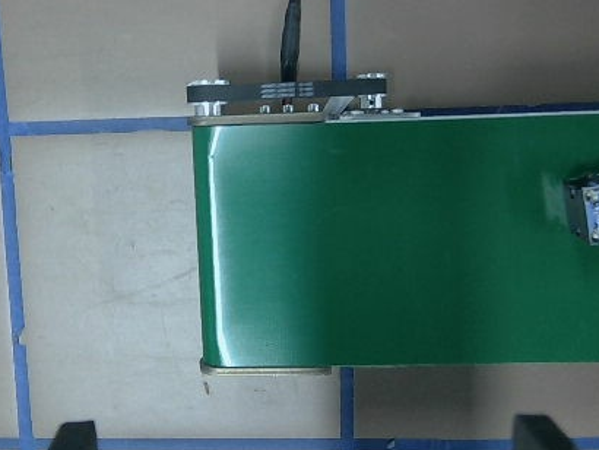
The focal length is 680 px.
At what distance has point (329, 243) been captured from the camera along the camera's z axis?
409 mm

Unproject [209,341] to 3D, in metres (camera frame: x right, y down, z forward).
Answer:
(-0.056, 0.072, 0.421)

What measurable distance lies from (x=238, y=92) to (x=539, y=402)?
0.312 metres

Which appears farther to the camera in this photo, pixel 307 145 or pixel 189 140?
pixel 189 140

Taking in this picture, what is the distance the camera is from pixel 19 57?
0.455m

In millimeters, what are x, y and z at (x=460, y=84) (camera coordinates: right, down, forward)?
(109, -96, 464)

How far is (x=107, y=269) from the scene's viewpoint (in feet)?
1.593

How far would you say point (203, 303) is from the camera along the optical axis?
1.368 ft

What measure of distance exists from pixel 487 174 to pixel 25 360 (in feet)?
1.160

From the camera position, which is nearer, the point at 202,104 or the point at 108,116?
the point at 202,104

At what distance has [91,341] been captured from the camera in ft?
1.627

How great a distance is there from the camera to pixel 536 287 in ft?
1.364

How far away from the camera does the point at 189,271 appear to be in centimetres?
48.6

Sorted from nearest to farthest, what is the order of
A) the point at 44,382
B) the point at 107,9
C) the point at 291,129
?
1. the point at 291,129
2. the point at 107,9
3. the point at 44,382

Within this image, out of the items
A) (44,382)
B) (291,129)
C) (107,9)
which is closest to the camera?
(291,129)

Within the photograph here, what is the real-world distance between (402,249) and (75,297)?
0.242m

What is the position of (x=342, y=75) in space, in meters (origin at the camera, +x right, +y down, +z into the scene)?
(0.029, -0.103, 0.461)

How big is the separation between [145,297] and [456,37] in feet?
0.932

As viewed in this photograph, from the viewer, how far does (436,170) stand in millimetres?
402

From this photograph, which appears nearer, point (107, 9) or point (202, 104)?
point (202, 104)

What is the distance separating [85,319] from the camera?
1.616 feet

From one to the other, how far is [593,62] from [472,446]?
0.933ft

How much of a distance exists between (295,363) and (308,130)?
0.143m
